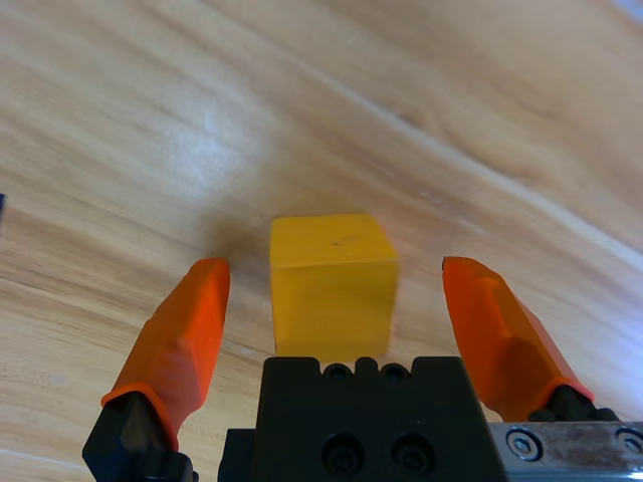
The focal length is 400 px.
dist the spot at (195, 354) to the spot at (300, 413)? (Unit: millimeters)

47 millimeters

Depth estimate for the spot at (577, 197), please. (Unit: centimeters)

16 centimeters

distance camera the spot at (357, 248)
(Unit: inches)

5 inches

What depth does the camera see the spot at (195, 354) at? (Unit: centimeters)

11 centimeters

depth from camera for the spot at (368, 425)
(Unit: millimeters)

69 millimeters

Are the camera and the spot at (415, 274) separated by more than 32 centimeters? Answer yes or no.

no

